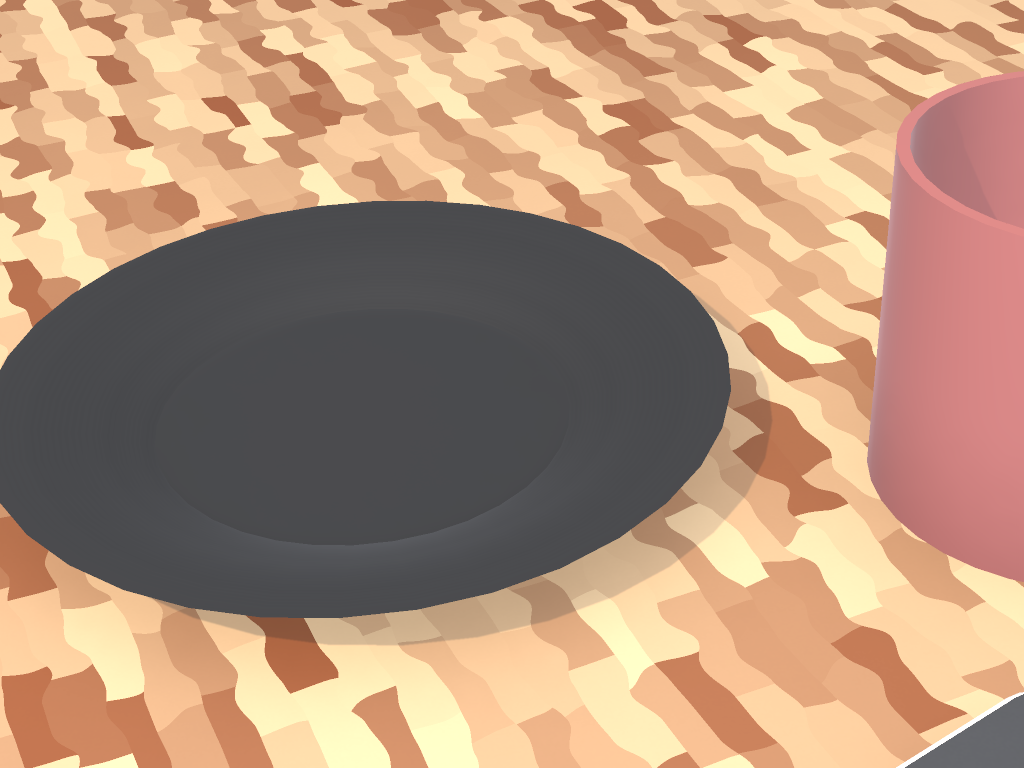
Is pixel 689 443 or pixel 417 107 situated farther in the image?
pixel 417 107

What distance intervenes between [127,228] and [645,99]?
0.612 ft

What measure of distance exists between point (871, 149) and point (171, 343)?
0.241 metres

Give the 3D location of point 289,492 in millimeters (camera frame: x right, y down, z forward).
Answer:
(-53, 26, 415)

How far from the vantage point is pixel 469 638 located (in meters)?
0.375

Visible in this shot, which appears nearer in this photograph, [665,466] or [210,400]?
[665,466]

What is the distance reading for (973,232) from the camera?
34.9 centimetres

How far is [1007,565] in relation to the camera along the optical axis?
383mm

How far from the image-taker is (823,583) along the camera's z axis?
38.5cm

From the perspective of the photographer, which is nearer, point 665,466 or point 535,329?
point 665,466

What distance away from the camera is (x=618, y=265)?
0.476 m

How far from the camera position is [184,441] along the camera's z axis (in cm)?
43.4

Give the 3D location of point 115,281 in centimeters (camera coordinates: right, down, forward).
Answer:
(-11.0, -2.8, 47.8)

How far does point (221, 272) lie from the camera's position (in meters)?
0.488

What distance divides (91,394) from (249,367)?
43mm

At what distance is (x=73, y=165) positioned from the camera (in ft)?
1.898

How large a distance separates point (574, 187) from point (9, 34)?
0.264 metres

